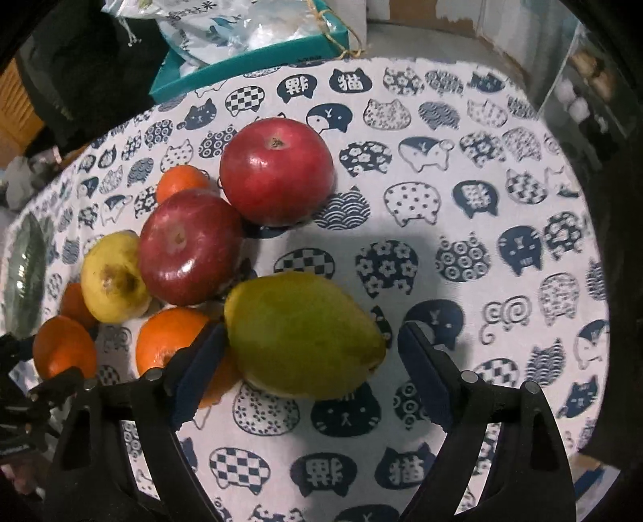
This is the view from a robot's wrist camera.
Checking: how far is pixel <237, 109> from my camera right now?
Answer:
0.203 m from the camera.
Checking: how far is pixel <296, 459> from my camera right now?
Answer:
0.113 m from the camera.
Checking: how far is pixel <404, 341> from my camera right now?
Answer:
0.103 m from the camera.
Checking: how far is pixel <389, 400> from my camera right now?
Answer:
0.126 m from the camera.
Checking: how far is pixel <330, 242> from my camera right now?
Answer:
0.166 m from the camera.
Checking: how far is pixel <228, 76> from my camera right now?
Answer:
0.305 m from the camera.
